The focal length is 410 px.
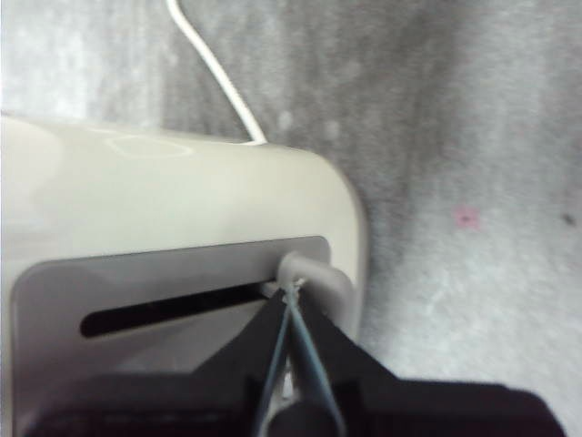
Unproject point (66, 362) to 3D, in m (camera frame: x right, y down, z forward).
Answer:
(-0.056, 0.035, 0.100)

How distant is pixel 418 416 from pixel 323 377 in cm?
3.0

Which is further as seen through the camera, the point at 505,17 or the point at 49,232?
the point at 505,17

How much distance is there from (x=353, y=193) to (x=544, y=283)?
0.278 ft

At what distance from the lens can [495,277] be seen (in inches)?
6.53

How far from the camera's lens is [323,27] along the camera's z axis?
0.713 ft

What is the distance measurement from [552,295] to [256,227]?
112 mm

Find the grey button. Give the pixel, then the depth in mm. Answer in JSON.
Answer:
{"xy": [307, 272], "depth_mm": 140}

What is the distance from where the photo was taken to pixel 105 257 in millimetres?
103

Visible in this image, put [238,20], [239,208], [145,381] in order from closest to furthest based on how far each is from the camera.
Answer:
[145,381]
[239,208]
[238,20]

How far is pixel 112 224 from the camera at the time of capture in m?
0.106

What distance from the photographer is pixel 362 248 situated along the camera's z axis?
189mm

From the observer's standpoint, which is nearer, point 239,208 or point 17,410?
point 17,410

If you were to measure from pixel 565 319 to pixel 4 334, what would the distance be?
0.173m

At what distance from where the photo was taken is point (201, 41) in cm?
29.4

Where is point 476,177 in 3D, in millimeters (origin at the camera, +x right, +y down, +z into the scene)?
(73, -16, 168)

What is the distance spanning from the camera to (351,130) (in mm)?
209

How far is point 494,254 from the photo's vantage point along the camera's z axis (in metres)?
0.166
